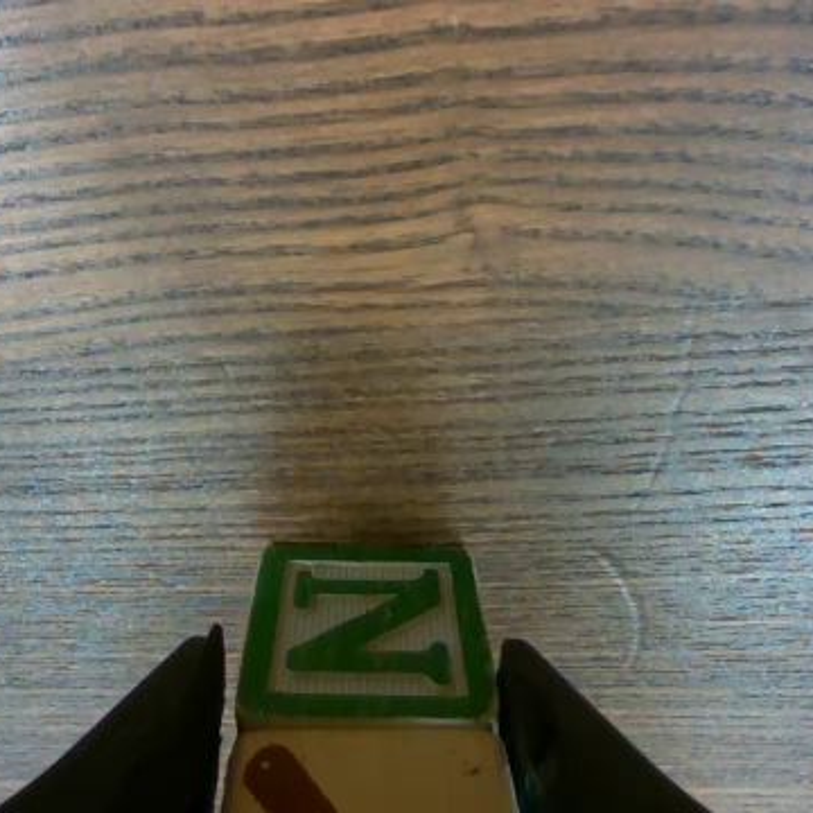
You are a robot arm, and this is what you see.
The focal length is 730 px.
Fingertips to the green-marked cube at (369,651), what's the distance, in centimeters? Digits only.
1.4
